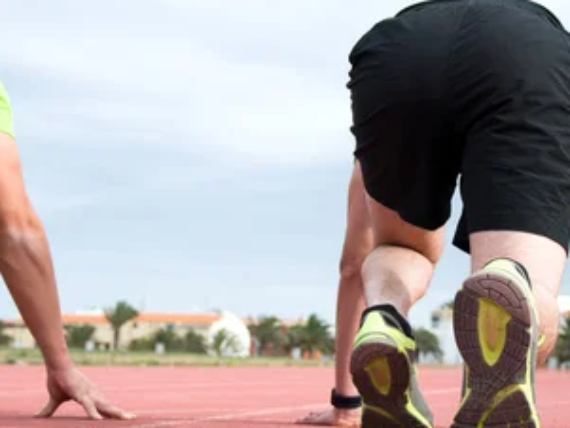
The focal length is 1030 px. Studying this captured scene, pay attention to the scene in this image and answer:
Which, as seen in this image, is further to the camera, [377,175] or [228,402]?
[228,402]

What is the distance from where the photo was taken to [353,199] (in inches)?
167

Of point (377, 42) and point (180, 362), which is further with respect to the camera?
point (180, 362)

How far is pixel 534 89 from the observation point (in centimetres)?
267

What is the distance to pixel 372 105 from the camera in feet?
9.63

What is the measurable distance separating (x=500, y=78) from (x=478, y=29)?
7.6 inches

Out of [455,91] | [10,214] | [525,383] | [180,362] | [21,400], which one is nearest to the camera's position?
[525,383]

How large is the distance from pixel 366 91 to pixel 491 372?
3.18 ft

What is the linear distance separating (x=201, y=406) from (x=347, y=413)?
2290 millimetres

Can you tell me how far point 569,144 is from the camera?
2.66 meters

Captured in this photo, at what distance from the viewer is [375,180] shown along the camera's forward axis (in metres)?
3.08

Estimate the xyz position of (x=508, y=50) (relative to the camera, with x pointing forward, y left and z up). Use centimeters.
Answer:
(271, -59, 44)

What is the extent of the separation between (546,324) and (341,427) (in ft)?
6.18

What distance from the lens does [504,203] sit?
8.51 feet

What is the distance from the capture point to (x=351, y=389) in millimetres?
4372

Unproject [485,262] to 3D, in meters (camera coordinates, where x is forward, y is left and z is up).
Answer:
(2.60, -0.51, -0.12)

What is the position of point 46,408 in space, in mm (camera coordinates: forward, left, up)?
(4509, 1023, -836)

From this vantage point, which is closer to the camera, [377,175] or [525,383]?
[525,383]

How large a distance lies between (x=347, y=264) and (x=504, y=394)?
1.99m

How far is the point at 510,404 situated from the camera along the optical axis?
2380 millimetres

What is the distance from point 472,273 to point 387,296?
638 millimetres

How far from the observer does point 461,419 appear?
2496 mm

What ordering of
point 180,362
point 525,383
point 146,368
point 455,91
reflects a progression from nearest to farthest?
point 525,383 < point 455,91 < point 146,368 < point 180,362
